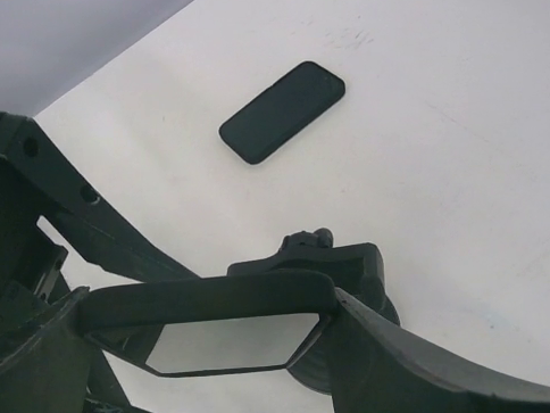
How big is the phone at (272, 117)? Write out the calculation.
Physical span ≈ 15.1 cm
Opposite edges: (233, 149), (330, 72)
Span in the image = √((330 - 233)² + (149 - 72)²) = 124 px
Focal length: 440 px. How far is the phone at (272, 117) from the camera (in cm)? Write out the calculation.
Depth = focal length × physical span / span in the image = 440 × 15.1 / 124 = 53.6 cm
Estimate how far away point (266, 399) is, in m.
0.399
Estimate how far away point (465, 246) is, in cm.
40.8
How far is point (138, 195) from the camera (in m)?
0.547
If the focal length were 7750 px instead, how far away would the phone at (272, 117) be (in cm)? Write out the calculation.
Depth = focal length × physical span / span in the image = 7750 × 15.1 / 124 = 943.8 cm
